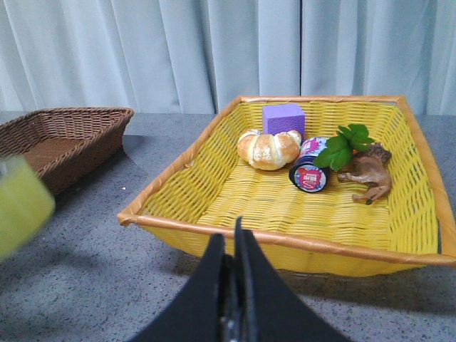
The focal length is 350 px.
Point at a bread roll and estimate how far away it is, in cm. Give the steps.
Location: (265, 151)
Edges: (237, 149), (299, 149)
Size in pixels = 299 - 237 = 62 px
True size ≈ 9.3 cm
Depth = focal length * true size / size in pixels = 350 * 9.3 / 62 = 52.5 cm
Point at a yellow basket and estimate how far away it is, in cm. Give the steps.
Location: (320, 231)
Edges: (146, 187), (443, 185)
Size in pixels = sqrt((443 - 146)^2 + (187 - 185)^2) = 297 px
True size ≈ 29.9 cm
Depth = focal length * true size / size in pixels = 350 * 29.9 / 297 = 35.2 cm
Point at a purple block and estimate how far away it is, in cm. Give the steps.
Location: (281, 117)
Edges: (263, 121), (304, 121)
Size in pixels = 304 - 263 = 41 px
True size ≈ 6.2 cm
Depth = focal length * true size / size in pixels = 350 * 6.2 / 41 = 52.9 cm
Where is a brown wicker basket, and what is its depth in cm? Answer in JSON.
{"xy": [64, 142], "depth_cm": 69.8}
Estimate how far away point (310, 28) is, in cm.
66.4
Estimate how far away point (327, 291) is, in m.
0.33
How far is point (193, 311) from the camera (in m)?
0.07
